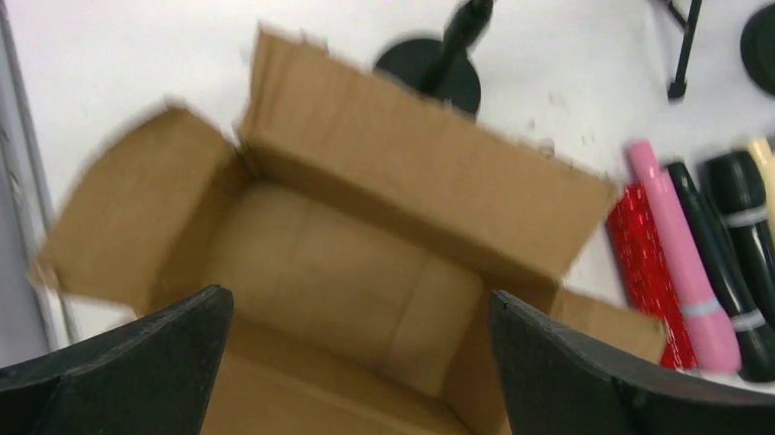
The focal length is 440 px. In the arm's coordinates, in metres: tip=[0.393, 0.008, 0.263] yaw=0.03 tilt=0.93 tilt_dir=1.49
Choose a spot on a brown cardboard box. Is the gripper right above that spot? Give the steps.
Brown cardboard box: at (364, 287)
Spot straight below the gripper: (328, 275)
Error right in the image ~ 0.034 m
Error up in the image ~ -0.010 m
Image right, in the arm's axes = (cos(yaw), sin(yaw)) = (cos(0.03), sin(0.03)) = (1.000, 0.030)
Image up, in the arm's axes = (-sin(yaw), cos(yaw)) = (-0.030, 1.000)
Move = error right * image right + error up * image up = 0.034 * (1.000, 0.030) + (-0.010) * (-0.030, 1.000) = (0.034, -0.009) m
Target = tip + move = (0.393, 0.008) + (0.034, -0.009) = (0.427, -0.001) m
Length of the move = sqrt(0.034**2 + (-0.009)**2) = 0.035 m
Lined up (within 0.02 m)? 0.035 >= 0.02, so no
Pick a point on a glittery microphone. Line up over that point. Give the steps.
Glittery microphone: at (632, 227)
Spot straight below the gripper: (328, 275)
Error right in the image ~ 0.293 m
Error up in the image ~ 0.048 m
Image right, in the arm's axes = (cos(yaw), sin(yaw)) = (cos(0.03), sin(0.03)) = (1.000, 0.030)
Image up, in the arm's axes = (-sin(yaw), cos(yaw)) = (-0.030, 1.000)
Move = error right * image right + error up * image up = 0.293 * (1.000, 0.030) + 0.048 * (-0.030, 1.000) = (0.292, 0.057) m
Target = tip + move = (0.393, 0.008) + (0.292, 0.057) = (0.685, 0.065) m
Length of the move = sqrt(0.292**2 + 0.057**2) = 0.298 m
Lined up already (within 0.02 m)? 0.298 >= 0.02, so no
